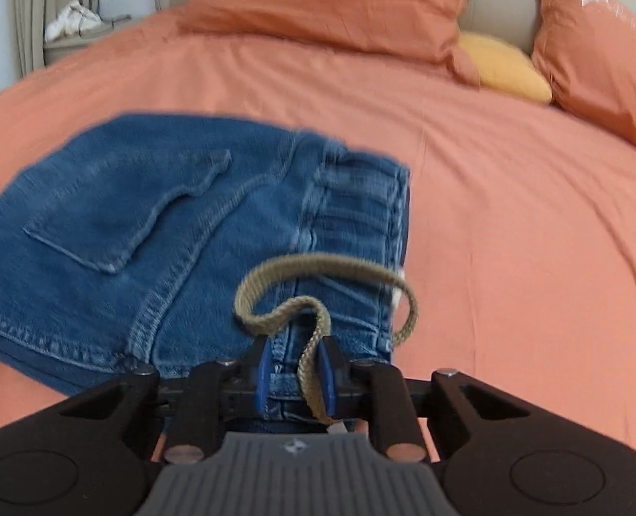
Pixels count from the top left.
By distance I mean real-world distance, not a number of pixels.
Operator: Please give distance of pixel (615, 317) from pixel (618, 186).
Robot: 26.9 cm
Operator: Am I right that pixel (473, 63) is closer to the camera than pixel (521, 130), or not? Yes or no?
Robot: No
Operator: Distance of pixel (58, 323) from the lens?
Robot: 15.9 cm
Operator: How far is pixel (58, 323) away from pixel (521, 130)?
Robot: 57.0 cm
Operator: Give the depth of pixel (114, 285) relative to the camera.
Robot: 17.7 cm
